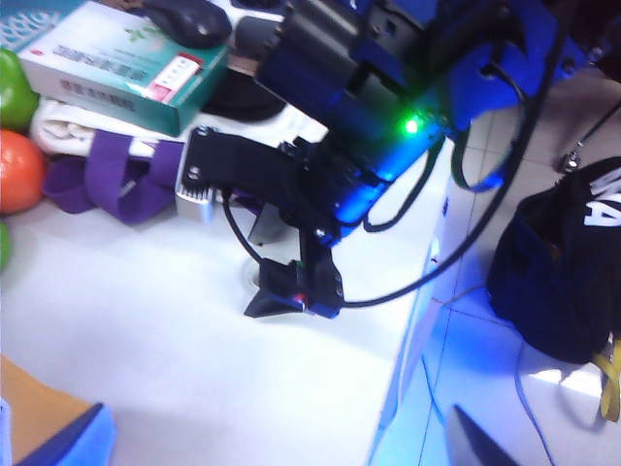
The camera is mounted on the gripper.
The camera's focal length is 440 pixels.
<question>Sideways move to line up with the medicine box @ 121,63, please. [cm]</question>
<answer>left: 16.7 centimeters</answer>
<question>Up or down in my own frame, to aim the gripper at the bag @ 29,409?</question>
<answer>down</answer>
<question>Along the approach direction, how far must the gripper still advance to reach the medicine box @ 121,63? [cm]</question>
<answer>34.7 centimeters</answer>
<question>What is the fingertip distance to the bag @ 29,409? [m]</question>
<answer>0.320 meters</answer>
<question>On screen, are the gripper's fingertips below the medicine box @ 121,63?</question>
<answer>yes</answer>
